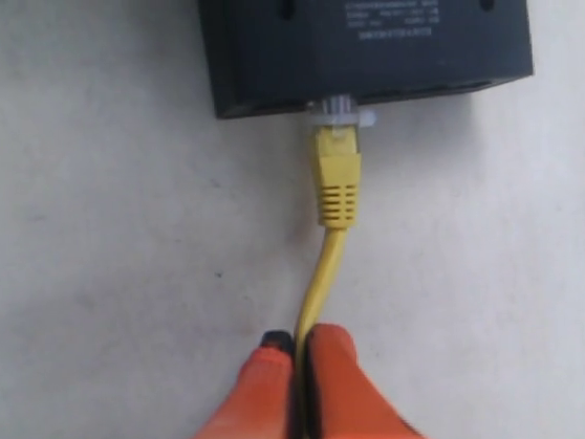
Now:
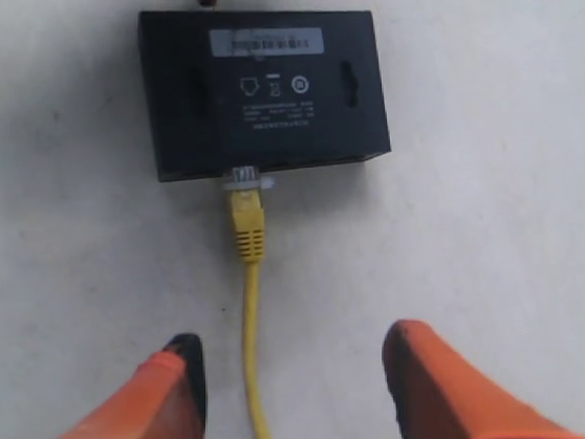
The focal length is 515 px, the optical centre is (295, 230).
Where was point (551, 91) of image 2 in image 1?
out of view
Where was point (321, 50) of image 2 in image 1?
out of view
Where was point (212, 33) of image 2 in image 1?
out of view
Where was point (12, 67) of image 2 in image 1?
out of view
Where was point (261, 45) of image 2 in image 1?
out of view
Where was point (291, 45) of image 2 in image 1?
out of view
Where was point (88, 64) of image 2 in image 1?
out of view
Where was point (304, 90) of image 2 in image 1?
out of view
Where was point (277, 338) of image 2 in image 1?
hidden
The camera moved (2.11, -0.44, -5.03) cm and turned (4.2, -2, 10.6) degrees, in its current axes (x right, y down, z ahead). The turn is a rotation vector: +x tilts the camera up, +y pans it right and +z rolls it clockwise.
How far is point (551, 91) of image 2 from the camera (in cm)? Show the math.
Same point in image 1: out of view, so can't triangulate
Depth by eye ≈ 24.0 cm
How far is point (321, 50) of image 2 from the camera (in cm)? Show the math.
Same point in image 1: out of view, so can't triangulate
Depth by eye ≈ 17.7 cm
